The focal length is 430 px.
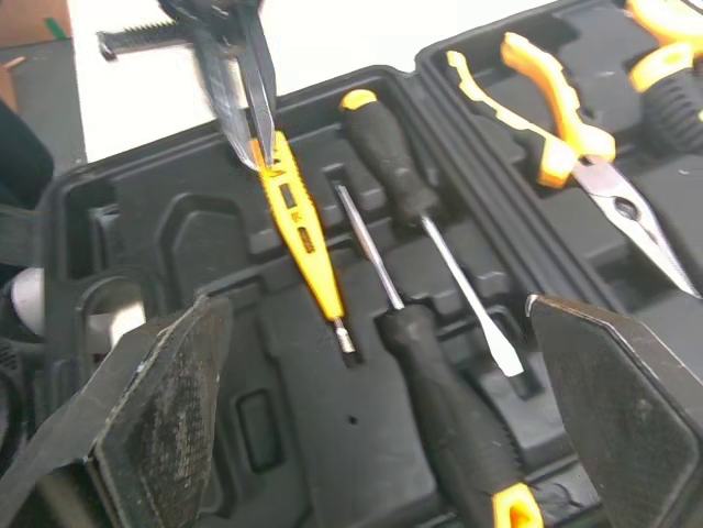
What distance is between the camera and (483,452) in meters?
0.135

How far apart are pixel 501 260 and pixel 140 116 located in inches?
9.10

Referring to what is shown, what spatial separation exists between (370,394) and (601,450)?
0.288 feet

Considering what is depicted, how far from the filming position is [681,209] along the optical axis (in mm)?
170

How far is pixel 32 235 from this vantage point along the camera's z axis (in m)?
0.190

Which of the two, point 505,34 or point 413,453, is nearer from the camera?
point 413,453

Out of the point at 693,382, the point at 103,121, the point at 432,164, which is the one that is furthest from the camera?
the point at 103,121

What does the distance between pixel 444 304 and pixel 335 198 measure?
0.232 ft

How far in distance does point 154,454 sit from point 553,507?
0.128m

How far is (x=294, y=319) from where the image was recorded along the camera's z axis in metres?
0.170

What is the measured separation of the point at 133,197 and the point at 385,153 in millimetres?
124

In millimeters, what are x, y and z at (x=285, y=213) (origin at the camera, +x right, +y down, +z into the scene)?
(-29, -23, 190)

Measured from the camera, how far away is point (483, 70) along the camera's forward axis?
0.238m

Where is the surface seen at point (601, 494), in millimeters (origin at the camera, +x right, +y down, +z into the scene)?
(45, 41, 76)

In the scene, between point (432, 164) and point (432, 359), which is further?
point (432, 164)

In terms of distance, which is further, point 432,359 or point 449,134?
point 449,134

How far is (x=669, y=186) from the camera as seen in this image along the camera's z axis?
17.6 centimetres

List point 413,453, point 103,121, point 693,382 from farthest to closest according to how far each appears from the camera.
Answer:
point 103,121, point 413,453, point 693,382

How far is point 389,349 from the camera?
0.528 feet

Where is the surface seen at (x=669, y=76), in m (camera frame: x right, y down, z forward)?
(0.150, -0.088, 0.198)

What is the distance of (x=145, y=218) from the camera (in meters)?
0.202

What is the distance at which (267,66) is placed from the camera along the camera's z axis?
0.658 ft

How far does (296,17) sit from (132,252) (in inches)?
8.33
